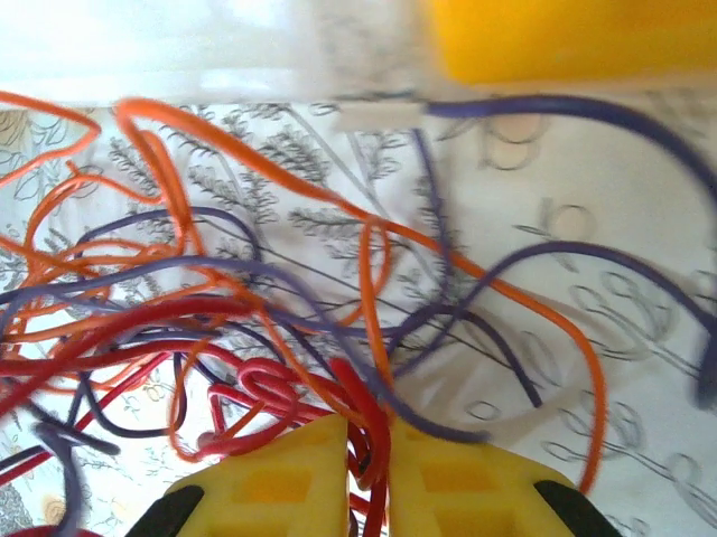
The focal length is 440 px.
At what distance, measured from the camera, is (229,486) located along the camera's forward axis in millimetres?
64

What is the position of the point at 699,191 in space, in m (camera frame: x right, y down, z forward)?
(0.051, -0.011, 0.065)

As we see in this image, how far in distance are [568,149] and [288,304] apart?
6.9cm

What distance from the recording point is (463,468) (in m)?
0.07

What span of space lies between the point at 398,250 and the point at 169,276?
0.07 m

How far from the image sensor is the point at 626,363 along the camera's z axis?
0.248 ft

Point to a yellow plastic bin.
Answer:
(560, 39)

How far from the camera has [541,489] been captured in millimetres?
61

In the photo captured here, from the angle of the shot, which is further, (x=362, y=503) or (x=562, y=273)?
(x=362, y=503)

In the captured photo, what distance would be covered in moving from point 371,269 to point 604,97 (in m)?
0.05

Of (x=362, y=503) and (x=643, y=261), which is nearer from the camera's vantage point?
(x=643, y=261)

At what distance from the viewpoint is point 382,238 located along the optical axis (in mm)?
90

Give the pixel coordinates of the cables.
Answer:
(281,301)

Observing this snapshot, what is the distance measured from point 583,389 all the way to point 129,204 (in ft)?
0.40

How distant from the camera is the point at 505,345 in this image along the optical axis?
8.4 cm

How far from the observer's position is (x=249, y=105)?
0.316ft

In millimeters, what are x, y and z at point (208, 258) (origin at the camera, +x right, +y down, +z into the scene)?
(-39, -2, 112)

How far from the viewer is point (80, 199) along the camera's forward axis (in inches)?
5.20
